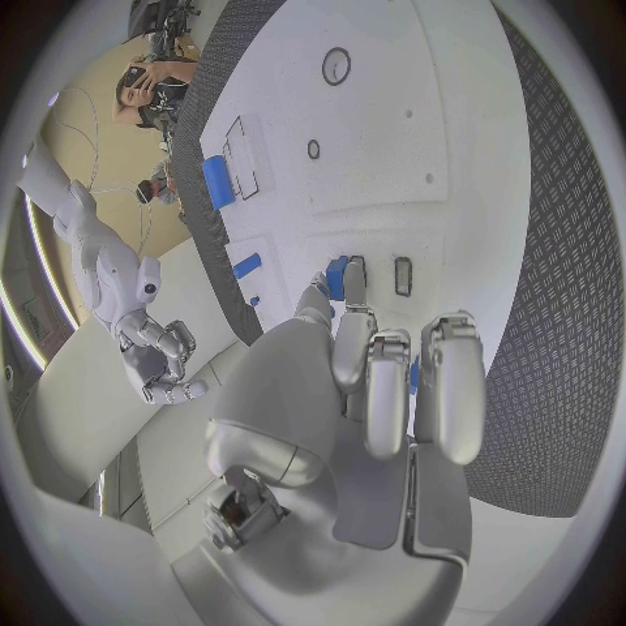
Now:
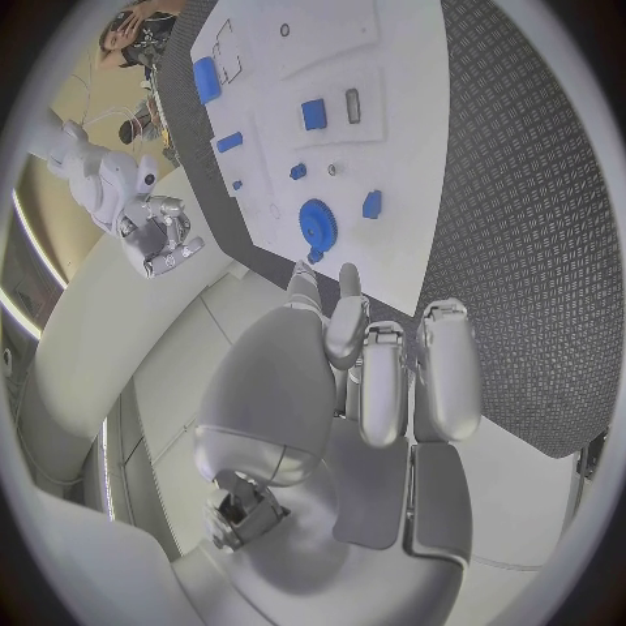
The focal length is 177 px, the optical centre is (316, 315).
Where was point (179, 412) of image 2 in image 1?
[183, 483]
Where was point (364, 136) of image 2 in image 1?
[412, 310]
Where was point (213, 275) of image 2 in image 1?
[223, 345]
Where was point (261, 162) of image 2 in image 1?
[282, 290]
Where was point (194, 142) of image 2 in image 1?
[208, 234]
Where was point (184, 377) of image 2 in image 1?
[190, 448]
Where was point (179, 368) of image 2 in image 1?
[185, 437]
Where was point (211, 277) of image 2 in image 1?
[222, 346]
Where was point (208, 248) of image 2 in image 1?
[219, 318]
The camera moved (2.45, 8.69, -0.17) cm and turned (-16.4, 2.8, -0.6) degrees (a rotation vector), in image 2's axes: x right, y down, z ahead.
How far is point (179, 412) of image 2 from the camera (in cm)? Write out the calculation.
In image 1: (183, 483)
Lens distortion: too large to triangulate
Depth by eye ≈ 90.6 cm
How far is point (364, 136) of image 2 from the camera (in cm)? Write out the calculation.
In image 1: (412, 310)
Lens distortion: too large to triangulate
Depth by eye ≈ 11.9 cm
